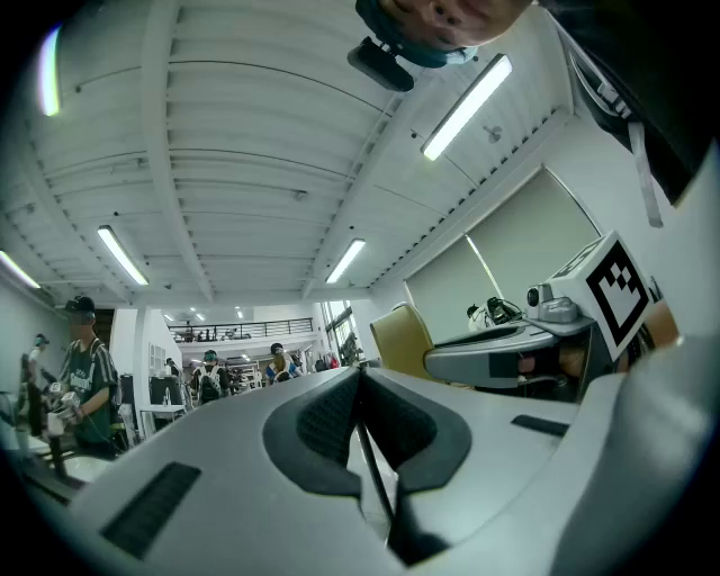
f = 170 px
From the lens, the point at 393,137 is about 145.3 cm away.
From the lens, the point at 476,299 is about 318.6 cm away.
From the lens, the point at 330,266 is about 346.7 cm away.
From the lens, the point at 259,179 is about 158.6 cm away.
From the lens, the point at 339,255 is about 323.4 cm away.
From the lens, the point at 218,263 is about 257.3 cm away.
